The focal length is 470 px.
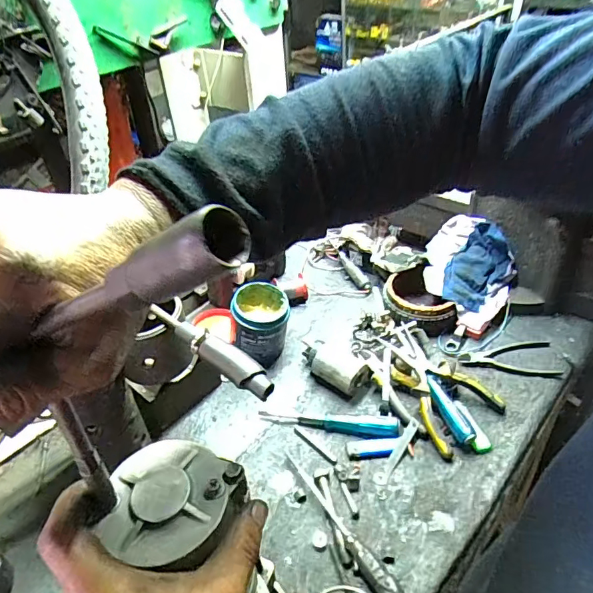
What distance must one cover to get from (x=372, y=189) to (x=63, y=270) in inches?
7.77

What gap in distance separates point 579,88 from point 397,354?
501mm

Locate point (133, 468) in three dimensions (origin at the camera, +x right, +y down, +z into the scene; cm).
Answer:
(-10.4, 10.9, 29.9)

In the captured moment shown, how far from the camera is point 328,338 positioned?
79.4cm

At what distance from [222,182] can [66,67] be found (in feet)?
1.33

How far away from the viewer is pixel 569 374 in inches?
28.17

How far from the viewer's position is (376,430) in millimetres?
656

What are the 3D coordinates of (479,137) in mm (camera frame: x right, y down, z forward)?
(115, -100, 295)

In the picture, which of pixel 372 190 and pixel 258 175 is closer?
pixel 258 175

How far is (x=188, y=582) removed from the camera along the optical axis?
0.26 metres

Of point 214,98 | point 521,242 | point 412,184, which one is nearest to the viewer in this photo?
point 412,184

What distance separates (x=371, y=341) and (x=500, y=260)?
27.5 centimetres

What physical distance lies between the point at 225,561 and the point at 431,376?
1.578ft

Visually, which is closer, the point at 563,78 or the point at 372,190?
the point at 563,78

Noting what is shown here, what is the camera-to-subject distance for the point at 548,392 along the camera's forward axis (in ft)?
2.27

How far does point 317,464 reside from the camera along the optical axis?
63.1 cm

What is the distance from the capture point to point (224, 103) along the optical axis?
1.07 m

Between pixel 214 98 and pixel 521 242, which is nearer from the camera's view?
pixel 521 242

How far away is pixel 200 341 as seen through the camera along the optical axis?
1.564 ft

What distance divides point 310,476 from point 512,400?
319mm

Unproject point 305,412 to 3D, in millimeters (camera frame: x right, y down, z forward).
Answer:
(13, 169, 685)

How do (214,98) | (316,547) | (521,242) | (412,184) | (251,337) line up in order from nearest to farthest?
(412,184)
(316,547)
(251,337)
(521,242)
(214,98)

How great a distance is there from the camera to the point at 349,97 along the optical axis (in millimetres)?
279
